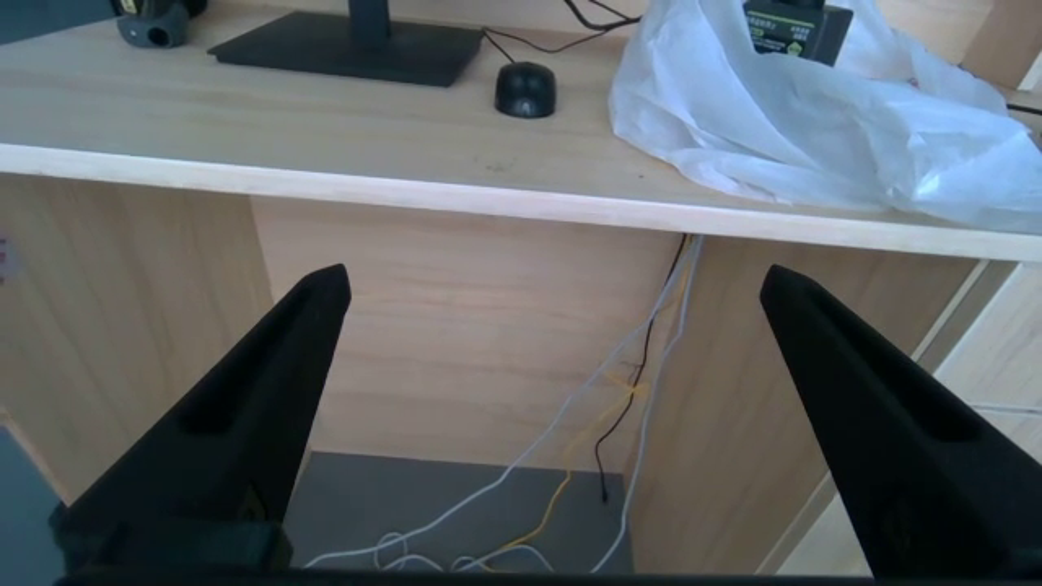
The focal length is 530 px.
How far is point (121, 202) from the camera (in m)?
0.56
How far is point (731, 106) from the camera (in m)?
0.32
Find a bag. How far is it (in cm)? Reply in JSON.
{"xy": [876, 132], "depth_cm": 24.9}
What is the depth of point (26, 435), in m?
0.51
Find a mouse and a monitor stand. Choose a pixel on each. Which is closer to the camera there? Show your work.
Mouse: pixel (526, 83), depth ≈ 40.7 cm
Monitor stand: pixel (370, 48), depth ≈ 50.1 cm
Comparison: 40.7 < 50.1
Answer: mouse
